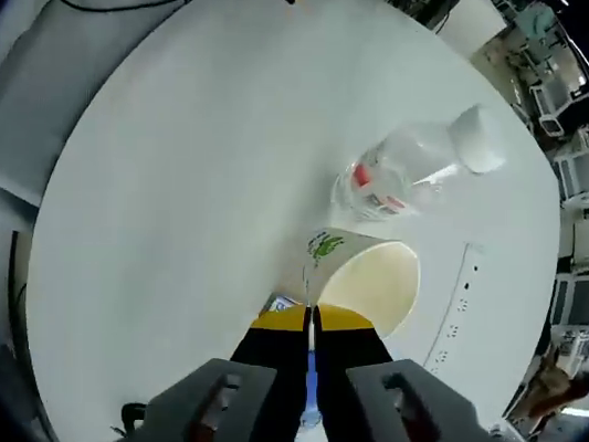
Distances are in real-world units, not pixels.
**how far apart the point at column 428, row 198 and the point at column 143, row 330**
The distance of the point at column 428, row 198 from the point at column 143, row 330 is about 282 millimeters.

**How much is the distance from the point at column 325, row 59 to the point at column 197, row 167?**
The vector from the point at column 325, row 59 to the point at column 197, row 167 has a length of 221 millimeters.

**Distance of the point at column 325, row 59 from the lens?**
The distance between the lens and the point at column 325, row 59 is 260 millimeters.

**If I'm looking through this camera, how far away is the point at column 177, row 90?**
The depth of the point at column 177, row 90 is 218 millimeters.

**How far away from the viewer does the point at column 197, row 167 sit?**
The z-distance from the camera to the point at column 197, row 167 is 217 millimeters.

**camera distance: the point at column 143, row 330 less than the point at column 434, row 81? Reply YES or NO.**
YES

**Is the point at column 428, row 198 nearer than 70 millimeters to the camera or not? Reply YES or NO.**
NO

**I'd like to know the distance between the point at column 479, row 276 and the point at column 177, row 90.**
From the point at column 479, row 276 to the point at column 177, row 90 it is 500 millimeters.

